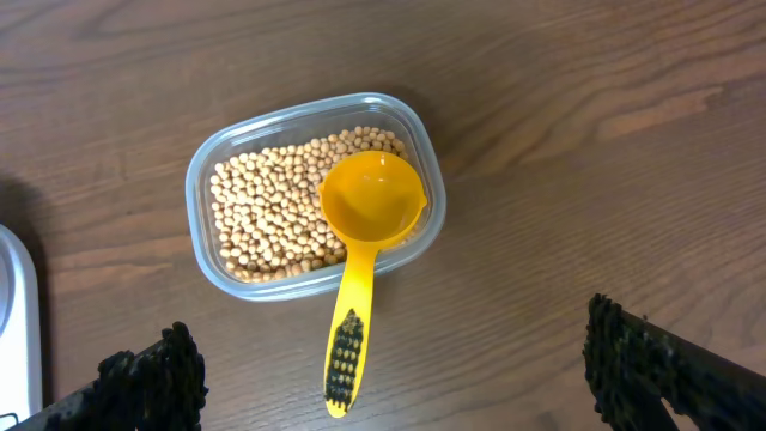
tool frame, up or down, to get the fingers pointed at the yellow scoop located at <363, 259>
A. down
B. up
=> A
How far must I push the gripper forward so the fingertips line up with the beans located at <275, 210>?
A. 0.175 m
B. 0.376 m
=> A
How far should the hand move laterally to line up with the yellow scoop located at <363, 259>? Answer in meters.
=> Left 0.010 m
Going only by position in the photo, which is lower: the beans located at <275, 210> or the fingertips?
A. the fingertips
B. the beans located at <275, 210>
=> A
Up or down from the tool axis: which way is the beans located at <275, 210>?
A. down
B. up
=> A
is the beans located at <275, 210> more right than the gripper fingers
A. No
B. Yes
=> A
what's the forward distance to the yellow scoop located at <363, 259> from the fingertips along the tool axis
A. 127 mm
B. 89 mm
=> A
